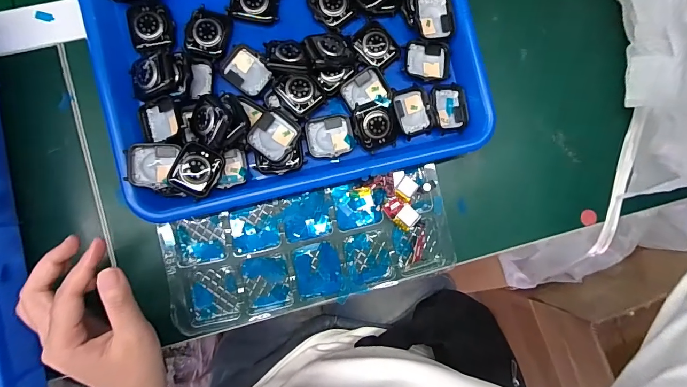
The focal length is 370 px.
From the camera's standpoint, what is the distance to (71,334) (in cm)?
25.6

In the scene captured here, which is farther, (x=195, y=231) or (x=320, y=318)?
(x=320, y=318)

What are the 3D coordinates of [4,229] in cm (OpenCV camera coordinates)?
(-27.8, 3.0, 30.0)

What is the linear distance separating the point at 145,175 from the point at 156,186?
1.4cm

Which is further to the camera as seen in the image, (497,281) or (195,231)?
(497,281)

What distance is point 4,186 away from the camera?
0.31 metres

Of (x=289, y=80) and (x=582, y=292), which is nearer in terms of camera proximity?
(x=289, y=80)

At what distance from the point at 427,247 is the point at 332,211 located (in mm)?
100

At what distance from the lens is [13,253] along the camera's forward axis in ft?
1.01

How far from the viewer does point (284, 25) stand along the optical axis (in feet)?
1.10

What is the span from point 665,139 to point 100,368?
1.744 ft

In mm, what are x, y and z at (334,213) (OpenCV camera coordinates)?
(-8, 19, 348)

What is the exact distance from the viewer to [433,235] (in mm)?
357

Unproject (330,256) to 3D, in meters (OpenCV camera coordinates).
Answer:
(-0.012, 0.060, 0.348)

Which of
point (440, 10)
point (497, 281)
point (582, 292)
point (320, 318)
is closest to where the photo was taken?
point (440, 10)

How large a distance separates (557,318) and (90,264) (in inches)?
30.35

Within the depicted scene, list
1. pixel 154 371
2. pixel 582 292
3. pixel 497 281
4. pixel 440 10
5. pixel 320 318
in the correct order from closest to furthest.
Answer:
pixel 154 371, pixel 440 10, pixel 320 318, pixel 582 292, pixel 497 281

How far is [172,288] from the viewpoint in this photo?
32.5 cm

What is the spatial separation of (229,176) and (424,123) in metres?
0.18

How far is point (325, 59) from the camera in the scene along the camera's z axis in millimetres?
310

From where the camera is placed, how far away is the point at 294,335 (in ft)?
1.57

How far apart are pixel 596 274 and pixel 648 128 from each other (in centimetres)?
47.5

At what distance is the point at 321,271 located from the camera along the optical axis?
34.7cm
